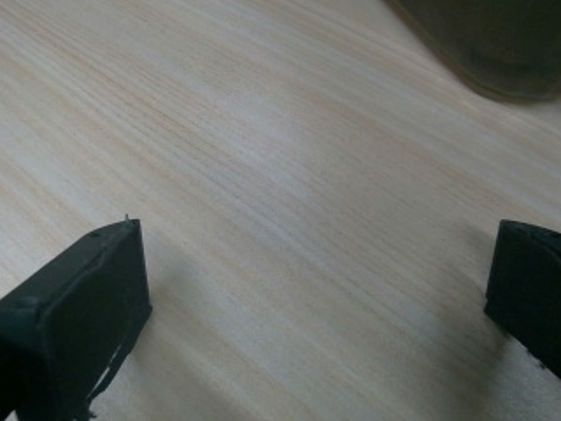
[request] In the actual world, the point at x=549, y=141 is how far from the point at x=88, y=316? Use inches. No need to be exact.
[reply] 5 inches
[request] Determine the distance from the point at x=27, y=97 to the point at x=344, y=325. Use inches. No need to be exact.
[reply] 5 inches
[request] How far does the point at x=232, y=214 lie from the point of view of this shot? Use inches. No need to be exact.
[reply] 4 inches
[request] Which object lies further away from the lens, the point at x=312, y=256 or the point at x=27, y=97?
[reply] the point at x=27, y=97
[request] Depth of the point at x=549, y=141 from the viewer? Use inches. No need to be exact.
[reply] 5 inches
